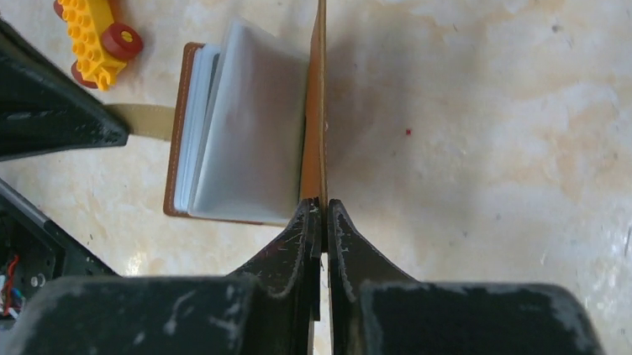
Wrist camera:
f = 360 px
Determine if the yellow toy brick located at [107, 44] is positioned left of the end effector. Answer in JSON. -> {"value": true}
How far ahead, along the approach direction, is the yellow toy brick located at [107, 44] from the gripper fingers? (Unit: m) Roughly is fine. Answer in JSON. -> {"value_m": 0.17}
